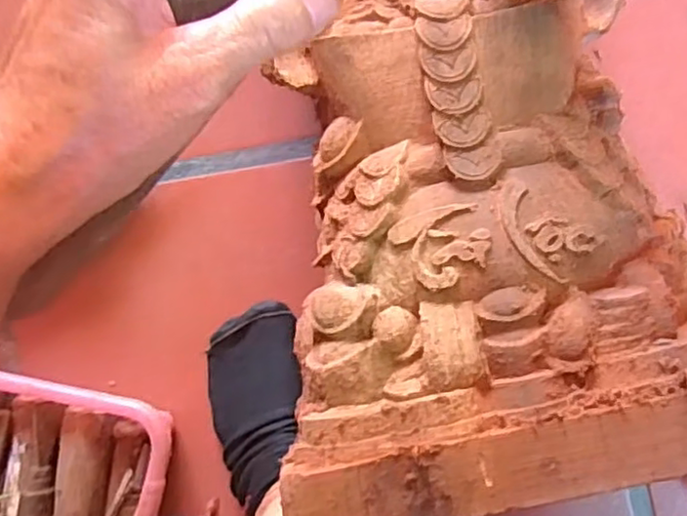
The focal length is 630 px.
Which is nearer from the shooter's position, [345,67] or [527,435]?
[527,435]

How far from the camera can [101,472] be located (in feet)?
1.816

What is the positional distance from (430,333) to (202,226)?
0.978 feet

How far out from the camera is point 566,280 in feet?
1.177

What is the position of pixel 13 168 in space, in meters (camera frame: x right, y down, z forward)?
(-0.093, -0.027, 0.199)

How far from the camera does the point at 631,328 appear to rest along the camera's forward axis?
34.9 centimetres

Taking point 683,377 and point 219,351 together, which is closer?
point 683,377

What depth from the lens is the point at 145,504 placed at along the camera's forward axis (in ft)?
1.706

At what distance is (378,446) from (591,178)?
198mm

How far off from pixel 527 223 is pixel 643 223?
8.8cm

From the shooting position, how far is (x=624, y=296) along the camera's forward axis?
1.156 feet

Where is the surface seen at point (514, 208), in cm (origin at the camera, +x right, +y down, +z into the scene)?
(10.0, -2.9, 35.7)

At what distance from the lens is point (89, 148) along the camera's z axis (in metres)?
0.199

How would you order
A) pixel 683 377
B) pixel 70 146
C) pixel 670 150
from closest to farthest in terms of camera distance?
pixel 70 146
pixel 683 377
pixel 670 150

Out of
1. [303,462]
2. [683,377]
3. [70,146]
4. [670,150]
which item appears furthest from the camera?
[670,150]

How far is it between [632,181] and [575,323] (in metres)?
0.105

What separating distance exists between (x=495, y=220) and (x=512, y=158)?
44 mm

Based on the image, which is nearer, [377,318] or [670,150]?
[377,318]

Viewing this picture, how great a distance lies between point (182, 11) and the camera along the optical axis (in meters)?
0.221

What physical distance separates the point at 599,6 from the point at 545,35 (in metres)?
0.080

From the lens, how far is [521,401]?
0.355 m

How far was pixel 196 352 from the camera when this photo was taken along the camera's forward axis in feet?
1.976

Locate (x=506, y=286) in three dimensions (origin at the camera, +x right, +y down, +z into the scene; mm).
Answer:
(94, 16, 358)
